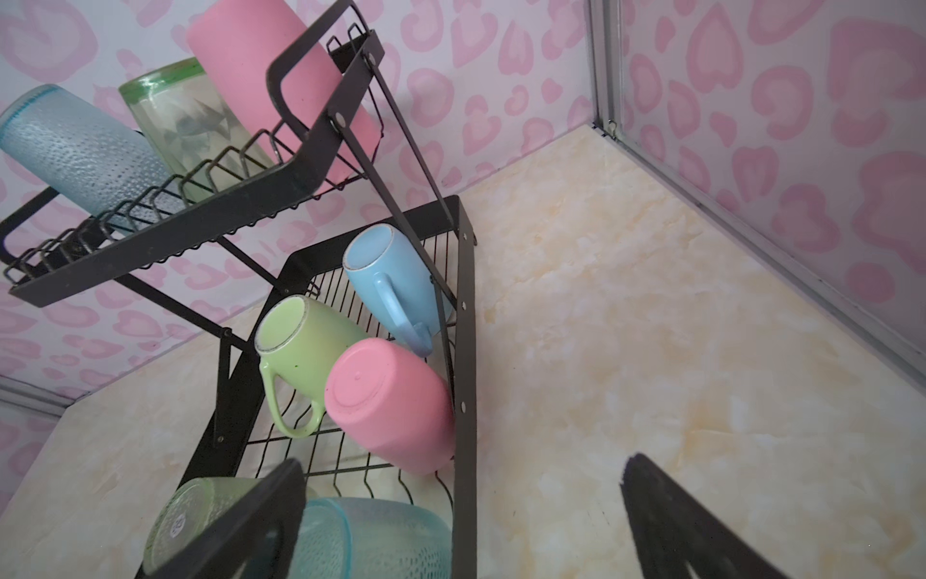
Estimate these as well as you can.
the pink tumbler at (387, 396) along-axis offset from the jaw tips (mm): 95
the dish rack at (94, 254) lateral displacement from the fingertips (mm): 223 left
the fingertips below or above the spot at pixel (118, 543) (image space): above
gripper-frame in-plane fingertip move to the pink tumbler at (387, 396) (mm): 48 left, 62 down
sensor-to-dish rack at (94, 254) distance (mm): 196
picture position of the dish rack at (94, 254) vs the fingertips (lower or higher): higher
